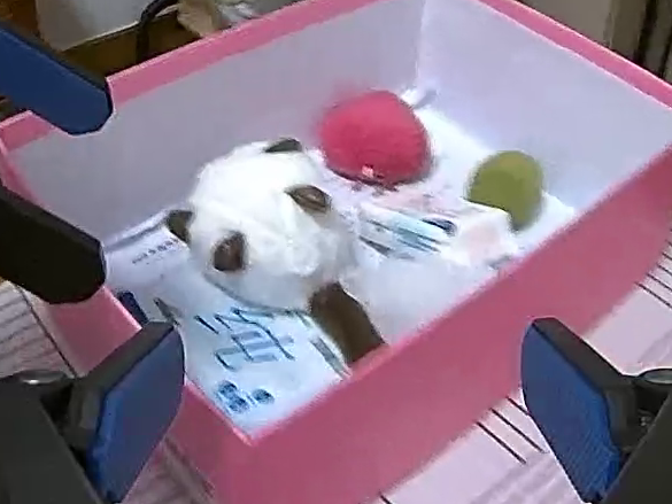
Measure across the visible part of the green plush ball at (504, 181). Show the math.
Real size ≈ 4.3 cm
Opposite edges: (478, 164), (542, 205)
Apparent size = sqrt((542 - 478)^2 + (205 - 164)^2) = 76 px
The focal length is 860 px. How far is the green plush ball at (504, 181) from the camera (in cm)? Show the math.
Depth = focal length * real size / apparent size = 860 * 4.3 / 76 = 48.7 cm
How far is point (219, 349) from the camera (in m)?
0.38
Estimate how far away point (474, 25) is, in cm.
50.4
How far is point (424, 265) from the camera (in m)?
0.39
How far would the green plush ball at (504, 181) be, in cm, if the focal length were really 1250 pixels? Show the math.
Depth = focal length * real size / apparent size = 1250 * 4.3 / 76 = 70.7 cm
